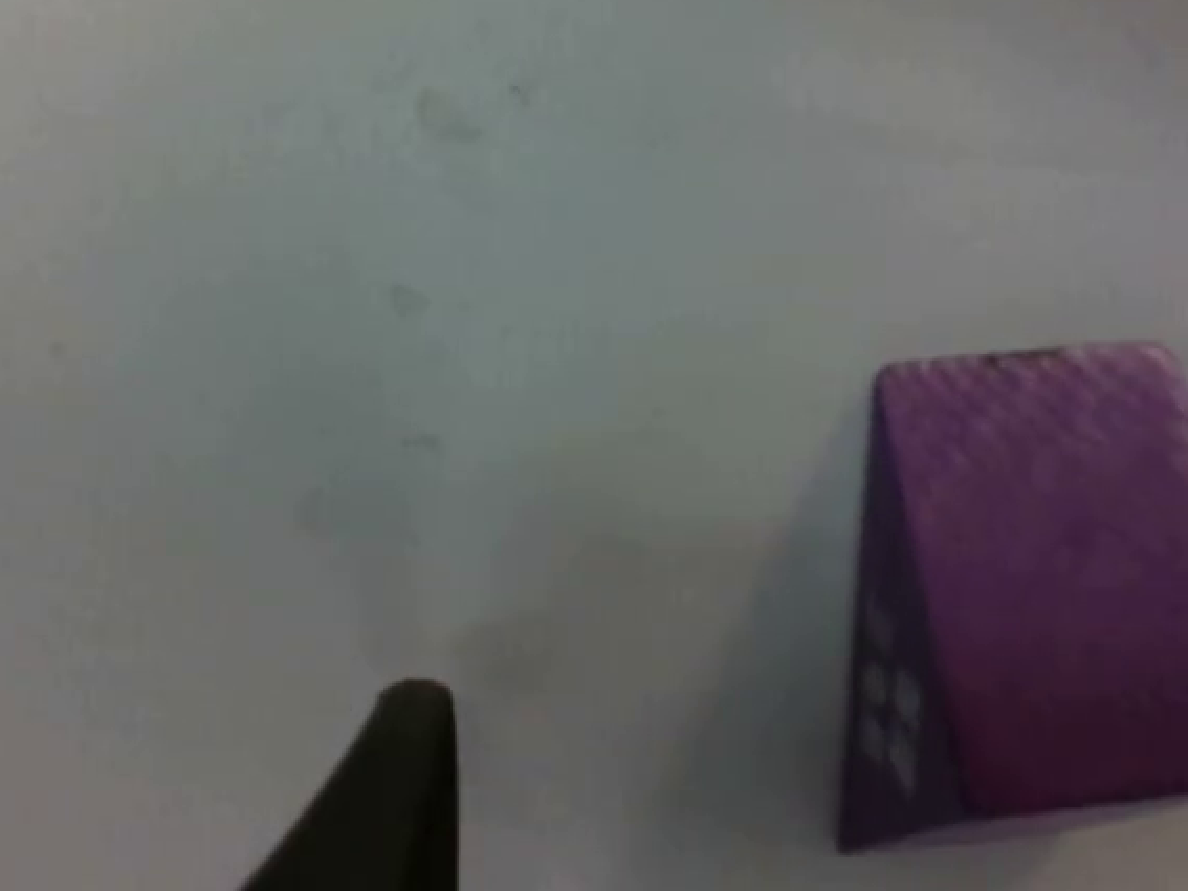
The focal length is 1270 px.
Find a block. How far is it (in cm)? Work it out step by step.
Position in the image: (1017, 690)
Edges: (1013, 355), (1013, 827)
Apparent span = 827 - 355 = 472 px
Real span ≈ 4.3 cm
Distance from the camera = focal length · real span / apparent span = 1270 · 4.3 / 472 = 11.6 cm
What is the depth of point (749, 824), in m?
0.151
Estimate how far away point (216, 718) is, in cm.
13.6
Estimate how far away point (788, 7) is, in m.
0.113
